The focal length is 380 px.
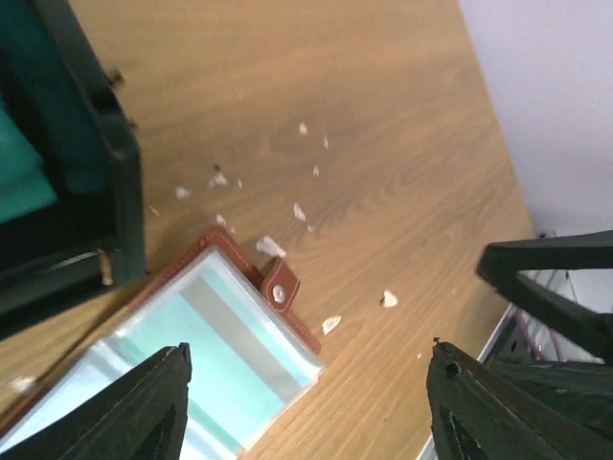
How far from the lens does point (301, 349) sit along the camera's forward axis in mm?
198

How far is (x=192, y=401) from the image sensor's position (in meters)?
0.179

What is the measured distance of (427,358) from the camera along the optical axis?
32.6 cm

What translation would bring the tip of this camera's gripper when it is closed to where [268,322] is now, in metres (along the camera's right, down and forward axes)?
(-0.019, 0.010, 0.093)

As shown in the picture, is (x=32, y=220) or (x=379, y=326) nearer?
(x=32, y=220)

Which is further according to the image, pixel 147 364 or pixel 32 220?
pixel 32 220

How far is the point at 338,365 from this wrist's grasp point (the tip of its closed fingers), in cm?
17.5

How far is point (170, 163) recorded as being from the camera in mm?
202

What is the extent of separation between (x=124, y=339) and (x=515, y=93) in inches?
22.26

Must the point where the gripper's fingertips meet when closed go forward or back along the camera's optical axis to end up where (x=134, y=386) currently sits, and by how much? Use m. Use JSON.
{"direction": "back", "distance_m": 0.023}

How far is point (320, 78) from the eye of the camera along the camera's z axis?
0.287 metres

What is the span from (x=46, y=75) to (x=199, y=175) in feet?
0.312

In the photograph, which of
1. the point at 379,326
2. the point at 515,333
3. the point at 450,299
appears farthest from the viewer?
the point at 515,333

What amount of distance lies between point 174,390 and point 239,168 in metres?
0.162

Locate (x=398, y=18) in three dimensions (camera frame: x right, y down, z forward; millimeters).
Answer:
(94, -216, 374)

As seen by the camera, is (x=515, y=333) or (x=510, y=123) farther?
(x=510, y=123)

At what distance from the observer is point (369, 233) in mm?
299

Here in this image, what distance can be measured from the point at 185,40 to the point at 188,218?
0.348 ft

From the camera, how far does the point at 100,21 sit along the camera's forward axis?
0.619 ft

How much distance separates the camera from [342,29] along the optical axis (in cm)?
31.3

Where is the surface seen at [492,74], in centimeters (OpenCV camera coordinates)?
(26.4, -22.4, 52.3)

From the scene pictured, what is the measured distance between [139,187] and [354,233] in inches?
7.44

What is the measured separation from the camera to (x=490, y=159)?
0.467 m

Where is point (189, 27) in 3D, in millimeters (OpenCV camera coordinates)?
(-69, -122, 221)

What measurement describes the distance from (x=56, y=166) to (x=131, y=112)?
0.181 ft

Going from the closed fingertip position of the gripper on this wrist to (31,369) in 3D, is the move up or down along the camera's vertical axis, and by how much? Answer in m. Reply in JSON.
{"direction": "down", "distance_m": 0.021}

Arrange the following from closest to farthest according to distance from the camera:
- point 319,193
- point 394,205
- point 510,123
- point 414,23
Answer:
point 319,193 → point 394,205 → point 414,23 → point 510,123
